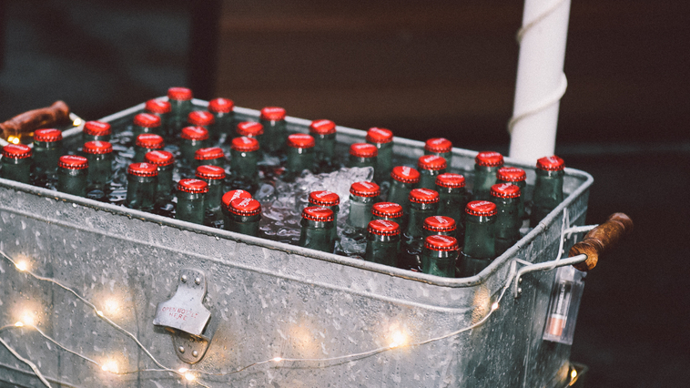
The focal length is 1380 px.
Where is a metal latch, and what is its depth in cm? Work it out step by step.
Position in the image: (187, 317)
Opposite edges: (186, 269), (188, 363)
Apparent size = √((188 - 186)² + (363 - 269)²) = 94 px
Physical size ≈ 8.0 cm
Depth = focal length · physical size / apparent size = 1380 · 8.0 / 94 = 117.4 cm
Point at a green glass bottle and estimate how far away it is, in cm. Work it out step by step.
Position in the image: (478, 238)
Opposite edges: (471, 276), (485, 200)
Apparent size = √((485 - 471)² + (276 - 200)²) = 77 px
Physical size ≈ 6.8 cm
Depth = focal length · physical size / apparent size = 1380 · 6.8 / 77 = 121.9 cm
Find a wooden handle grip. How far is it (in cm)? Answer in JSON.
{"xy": [30, 122], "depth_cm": 139.7}
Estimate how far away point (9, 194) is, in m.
1.221
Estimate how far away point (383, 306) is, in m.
1.097
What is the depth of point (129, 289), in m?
1.197
